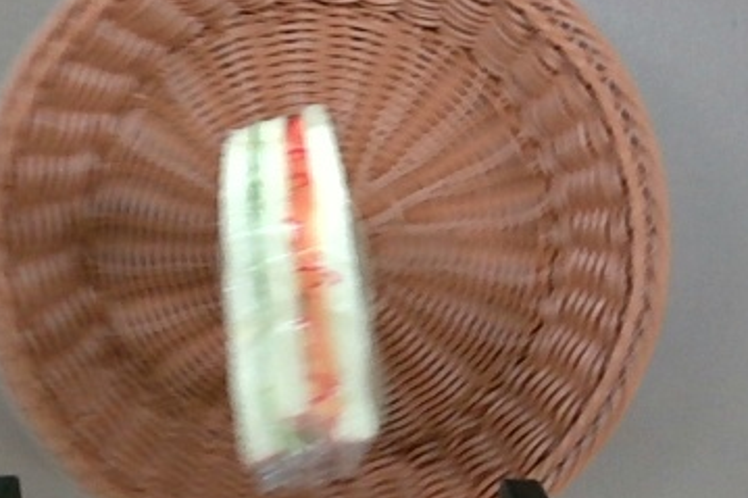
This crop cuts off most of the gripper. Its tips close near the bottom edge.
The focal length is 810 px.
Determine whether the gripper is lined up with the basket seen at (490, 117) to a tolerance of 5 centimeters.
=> No.
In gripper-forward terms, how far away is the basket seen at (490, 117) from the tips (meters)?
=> Still 0.225 meters.
